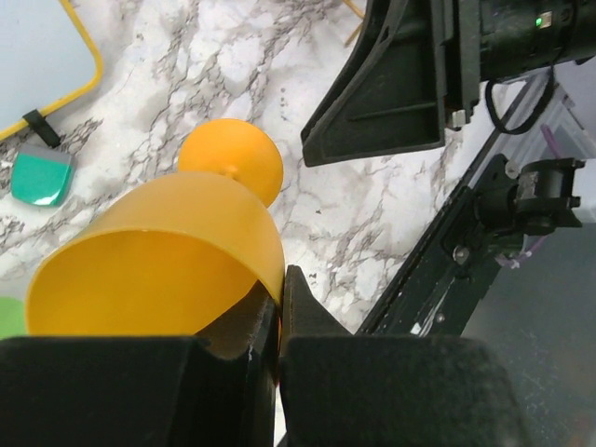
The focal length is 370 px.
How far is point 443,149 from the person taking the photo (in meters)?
0.546

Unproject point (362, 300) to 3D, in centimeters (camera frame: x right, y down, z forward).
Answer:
(8.0, 9.3, 47.1)

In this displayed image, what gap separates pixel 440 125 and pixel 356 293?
0.305 m

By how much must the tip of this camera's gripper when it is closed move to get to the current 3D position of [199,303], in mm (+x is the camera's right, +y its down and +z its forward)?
(-40, 15, 17)

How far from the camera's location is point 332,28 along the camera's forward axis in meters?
0.487

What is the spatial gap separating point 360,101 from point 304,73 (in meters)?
0.291

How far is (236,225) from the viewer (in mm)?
123

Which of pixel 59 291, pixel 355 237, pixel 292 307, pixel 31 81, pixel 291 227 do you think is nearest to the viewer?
pixel 292 307

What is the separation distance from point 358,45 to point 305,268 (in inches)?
10.56

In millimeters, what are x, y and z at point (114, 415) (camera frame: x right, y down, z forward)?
(-15, 15, 29)

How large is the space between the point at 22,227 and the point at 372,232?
1.263 feet

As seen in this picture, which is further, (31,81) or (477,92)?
(31,81)

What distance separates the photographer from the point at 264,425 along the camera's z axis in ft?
0.244

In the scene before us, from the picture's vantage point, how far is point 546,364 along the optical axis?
1.948 ft

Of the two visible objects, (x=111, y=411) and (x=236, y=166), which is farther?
(x=236, y=166)

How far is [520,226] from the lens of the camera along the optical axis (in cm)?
47.3

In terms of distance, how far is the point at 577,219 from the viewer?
1.396 feet

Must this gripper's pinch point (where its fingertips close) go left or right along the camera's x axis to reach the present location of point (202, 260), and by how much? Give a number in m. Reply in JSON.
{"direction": "left", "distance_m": 0.040}

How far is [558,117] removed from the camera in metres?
0.657

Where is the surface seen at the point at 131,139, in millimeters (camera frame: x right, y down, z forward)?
(-177, -93, 379)

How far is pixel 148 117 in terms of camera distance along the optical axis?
387 millimetres

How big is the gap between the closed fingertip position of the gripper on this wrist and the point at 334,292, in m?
0.317

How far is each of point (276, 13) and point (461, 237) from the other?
0.398 metres

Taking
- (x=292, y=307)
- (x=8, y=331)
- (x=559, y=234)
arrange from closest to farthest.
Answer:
1. (x=292, y=307)
2. (x=8, y=331)
3. (x=559, y=234)

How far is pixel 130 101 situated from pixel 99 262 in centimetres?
29.9

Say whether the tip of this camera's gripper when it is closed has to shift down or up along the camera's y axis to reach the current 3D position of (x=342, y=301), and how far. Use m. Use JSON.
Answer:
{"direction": "down", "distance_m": 0.073}

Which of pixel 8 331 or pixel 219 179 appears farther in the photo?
pixel 8 331
